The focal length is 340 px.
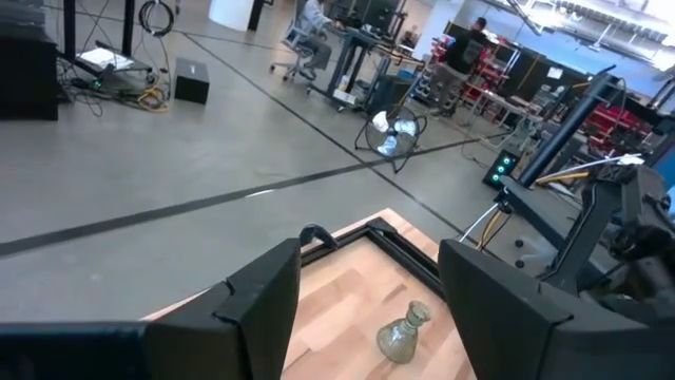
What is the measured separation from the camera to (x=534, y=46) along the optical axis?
5.393m

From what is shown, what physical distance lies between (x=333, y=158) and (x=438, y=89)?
3170 millimetres

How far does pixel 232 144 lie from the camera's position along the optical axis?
8.848ft

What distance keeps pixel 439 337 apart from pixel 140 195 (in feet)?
5.882

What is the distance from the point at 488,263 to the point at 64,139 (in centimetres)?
257.2

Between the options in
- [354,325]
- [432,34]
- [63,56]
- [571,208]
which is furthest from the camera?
[432,34]

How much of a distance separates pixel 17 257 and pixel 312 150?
2178mm

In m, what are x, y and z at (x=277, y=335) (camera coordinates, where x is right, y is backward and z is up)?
(-0.015, -0.081, -0.034)

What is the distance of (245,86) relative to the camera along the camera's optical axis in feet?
12.722

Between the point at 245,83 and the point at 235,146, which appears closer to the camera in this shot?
the point at 235,146

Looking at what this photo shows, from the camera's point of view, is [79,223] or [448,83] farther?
[448,83]

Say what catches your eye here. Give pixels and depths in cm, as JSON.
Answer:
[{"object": "small floor fan", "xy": [392, 134], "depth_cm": 351.2}]

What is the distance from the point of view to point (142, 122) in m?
2.475

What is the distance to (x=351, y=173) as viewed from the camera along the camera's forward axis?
3053 millimetres

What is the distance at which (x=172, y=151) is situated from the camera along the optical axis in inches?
91.67

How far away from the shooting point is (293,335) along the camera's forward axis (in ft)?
1.723

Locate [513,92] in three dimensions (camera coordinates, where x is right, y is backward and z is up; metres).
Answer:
(2.739, -5.376, 1.596)

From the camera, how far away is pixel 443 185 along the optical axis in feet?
11.919
